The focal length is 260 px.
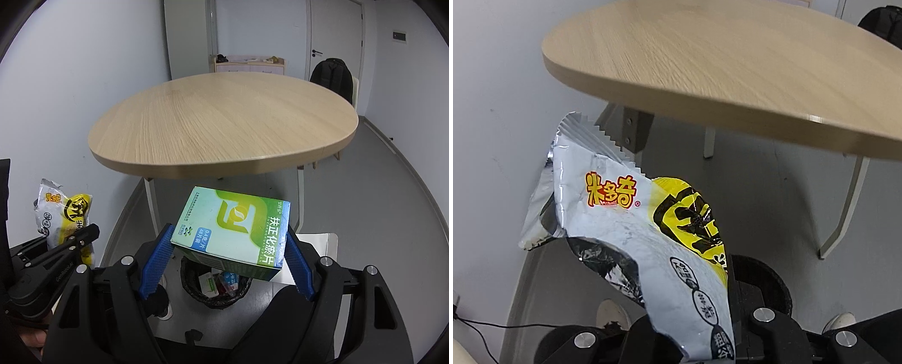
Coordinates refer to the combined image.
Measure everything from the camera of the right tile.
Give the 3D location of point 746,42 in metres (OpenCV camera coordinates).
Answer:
(0.073, -0.162, 0.264)

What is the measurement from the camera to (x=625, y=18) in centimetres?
37.7

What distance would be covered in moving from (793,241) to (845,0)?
92.63 inches

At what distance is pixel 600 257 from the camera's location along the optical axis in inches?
3.15

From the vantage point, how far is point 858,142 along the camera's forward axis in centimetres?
15.1

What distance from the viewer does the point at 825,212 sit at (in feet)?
3.26

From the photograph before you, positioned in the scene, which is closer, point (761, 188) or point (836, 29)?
point (836, 29)

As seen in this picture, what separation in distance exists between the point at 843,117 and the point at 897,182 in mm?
1481

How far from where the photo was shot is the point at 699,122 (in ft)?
0.59

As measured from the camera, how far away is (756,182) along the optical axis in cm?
111.7

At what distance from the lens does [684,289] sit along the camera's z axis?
7.4 cm

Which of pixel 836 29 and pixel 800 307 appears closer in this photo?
pixel 836 29

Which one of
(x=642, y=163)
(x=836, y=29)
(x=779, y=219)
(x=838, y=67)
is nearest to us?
(x=838, y=67)

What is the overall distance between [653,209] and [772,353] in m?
0.06

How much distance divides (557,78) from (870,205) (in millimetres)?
1315

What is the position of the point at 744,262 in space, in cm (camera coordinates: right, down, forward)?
(15.9, 19.3, 59.8)

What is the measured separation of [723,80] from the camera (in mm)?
186

